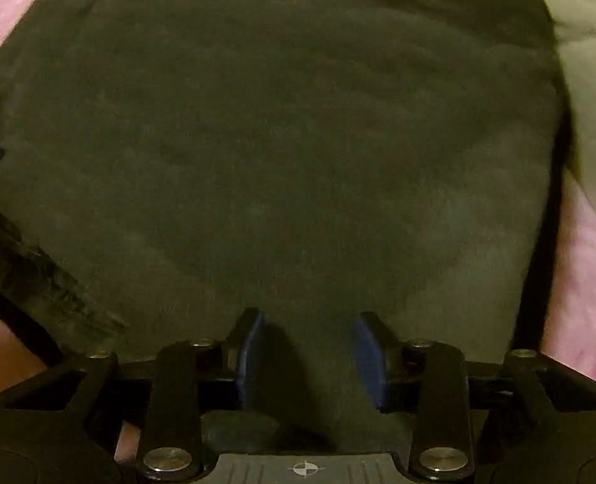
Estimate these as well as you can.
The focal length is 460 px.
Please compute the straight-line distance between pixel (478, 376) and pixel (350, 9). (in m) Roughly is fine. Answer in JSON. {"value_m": 0.24}
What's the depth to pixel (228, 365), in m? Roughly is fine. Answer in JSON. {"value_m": 0.10}
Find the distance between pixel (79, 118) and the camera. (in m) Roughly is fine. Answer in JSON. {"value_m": 0.23}
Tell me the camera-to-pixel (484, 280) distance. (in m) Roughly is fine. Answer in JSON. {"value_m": 0.20}
